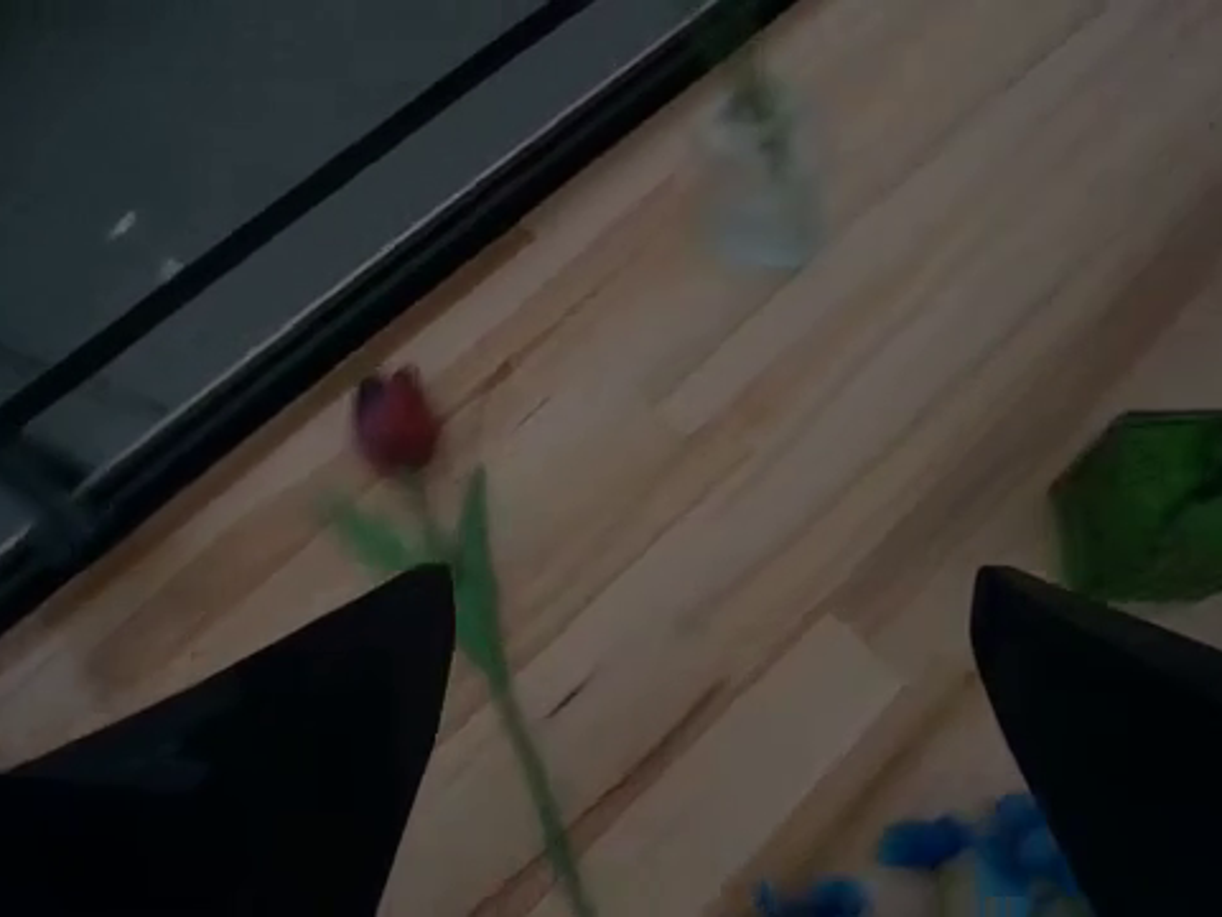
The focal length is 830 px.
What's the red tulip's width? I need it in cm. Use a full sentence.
The width of the red tulip is 3.4 cm.
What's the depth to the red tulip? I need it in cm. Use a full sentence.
The camera's distance to the red tulip comes out to 36.3 cm.
